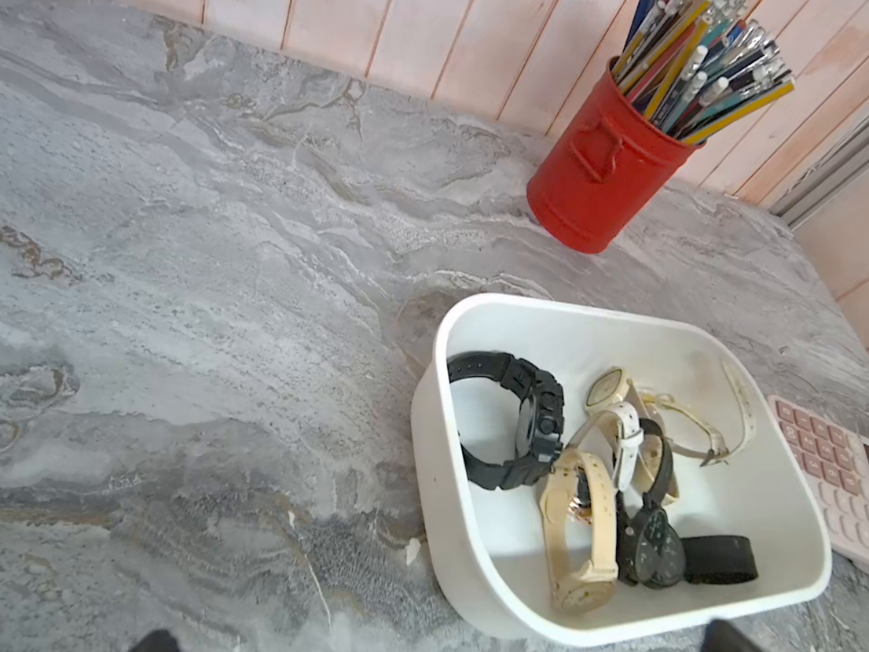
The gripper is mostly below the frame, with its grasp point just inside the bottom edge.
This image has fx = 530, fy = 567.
Find: distance between gripper tips and the chunky black watch at (x=540, y=424). Give it in cm. Digits only.
19

State whether the beige watch at (x=581, y=587) appears left or right of the gripper.
right

Estimate the distance from the camera to the beige watch at (x=581, y=587). Give it in cm. Digits only.
26

